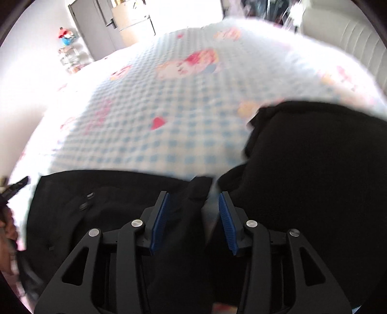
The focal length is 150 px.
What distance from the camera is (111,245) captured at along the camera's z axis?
0.195 feet

